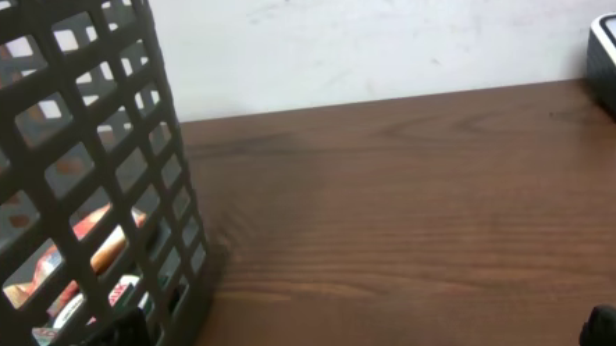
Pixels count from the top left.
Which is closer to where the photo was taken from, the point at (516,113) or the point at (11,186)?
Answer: point at (11,186)
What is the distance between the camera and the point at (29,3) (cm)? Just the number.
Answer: 17.6
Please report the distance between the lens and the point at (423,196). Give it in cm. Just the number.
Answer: 40.1
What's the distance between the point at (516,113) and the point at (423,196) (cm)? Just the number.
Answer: 18.8
